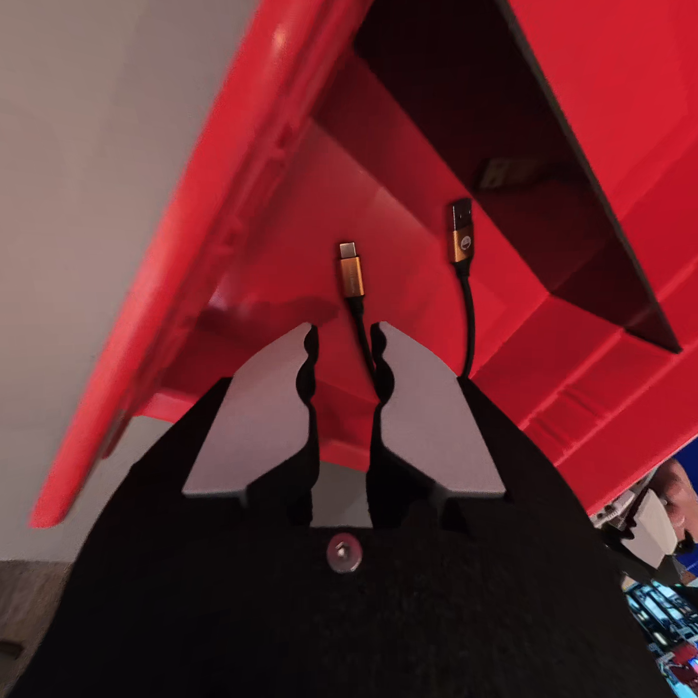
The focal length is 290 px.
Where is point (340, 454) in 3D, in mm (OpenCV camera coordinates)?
(-4, 55, 153)

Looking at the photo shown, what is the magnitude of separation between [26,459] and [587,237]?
0.951ft

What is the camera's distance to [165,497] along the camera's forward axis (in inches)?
2.40

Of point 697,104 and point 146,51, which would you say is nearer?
point 146,51

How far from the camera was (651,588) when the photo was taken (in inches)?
151.15

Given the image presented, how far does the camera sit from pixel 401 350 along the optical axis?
4.18 inches

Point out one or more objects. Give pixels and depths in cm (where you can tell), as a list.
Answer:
- red bin (264, 234): 13.5 cm
- black cable (362, 336)
- orange USB-C plug (349, 273): 14.9 cm
- orange USB plug (461, 241): 15.7 cm

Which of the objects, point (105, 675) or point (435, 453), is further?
point (435, 453)

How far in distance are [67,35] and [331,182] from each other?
0.308ft

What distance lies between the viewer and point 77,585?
1.91 inches

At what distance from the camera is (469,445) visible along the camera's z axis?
0.235 ft

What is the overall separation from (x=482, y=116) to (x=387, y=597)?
12.5 cm

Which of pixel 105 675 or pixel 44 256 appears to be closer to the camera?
pixel 105 675

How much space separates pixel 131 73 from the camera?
0.101m

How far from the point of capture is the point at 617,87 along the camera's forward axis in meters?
0.147

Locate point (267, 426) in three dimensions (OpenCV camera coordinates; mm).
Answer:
(-21, 20, 77)

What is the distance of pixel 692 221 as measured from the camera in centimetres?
15.8

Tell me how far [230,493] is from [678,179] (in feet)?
0.898
